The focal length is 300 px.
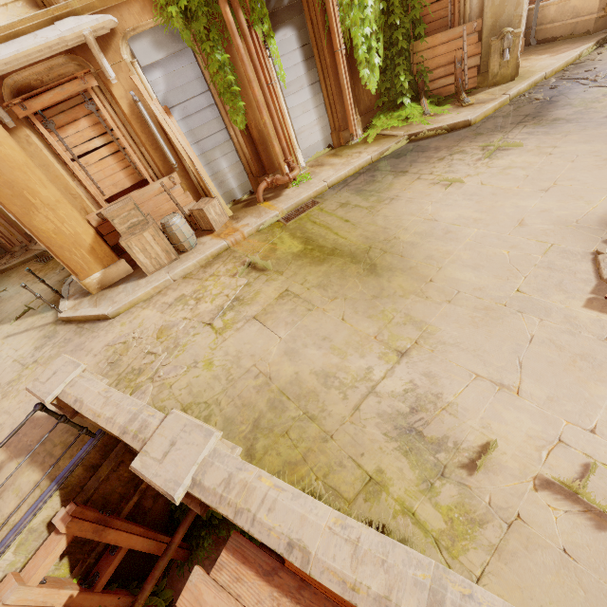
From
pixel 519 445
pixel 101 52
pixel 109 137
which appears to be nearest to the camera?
pixel 519 445

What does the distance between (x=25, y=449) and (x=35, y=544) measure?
149 centimetres

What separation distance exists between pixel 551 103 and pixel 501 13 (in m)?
2.97

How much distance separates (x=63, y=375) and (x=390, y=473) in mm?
3912

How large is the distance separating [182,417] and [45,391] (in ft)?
7.09

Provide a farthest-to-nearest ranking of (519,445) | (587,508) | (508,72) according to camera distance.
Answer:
(508,72) → (519,445) → (587,508)

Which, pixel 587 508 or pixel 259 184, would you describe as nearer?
pixel 587 508

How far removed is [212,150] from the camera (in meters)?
7.80

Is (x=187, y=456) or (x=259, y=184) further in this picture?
(x=259, y=184)

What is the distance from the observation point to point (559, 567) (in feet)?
7.23

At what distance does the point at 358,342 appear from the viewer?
13.6 ft

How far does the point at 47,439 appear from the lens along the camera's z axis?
4680 millimetres

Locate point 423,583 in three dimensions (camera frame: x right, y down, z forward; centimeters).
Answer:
(60, 141, 153)

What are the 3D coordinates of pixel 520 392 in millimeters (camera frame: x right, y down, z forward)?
(2212, 905, 3098)

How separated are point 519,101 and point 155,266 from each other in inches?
405

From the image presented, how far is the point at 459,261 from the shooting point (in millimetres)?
4641

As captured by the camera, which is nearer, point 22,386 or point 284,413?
point 284,413

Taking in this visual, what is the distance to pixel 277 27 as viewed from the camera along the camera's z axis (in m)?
7.28

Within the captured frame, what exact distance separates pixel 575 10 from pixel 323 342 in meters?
13.5

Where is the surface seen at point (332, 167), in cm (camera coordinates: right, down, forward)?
(80, -376, 838)

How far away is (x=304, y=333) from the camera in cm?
459

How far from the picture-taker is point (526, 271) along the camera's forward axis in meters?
4.12

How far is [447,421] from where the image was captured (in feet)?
10.2
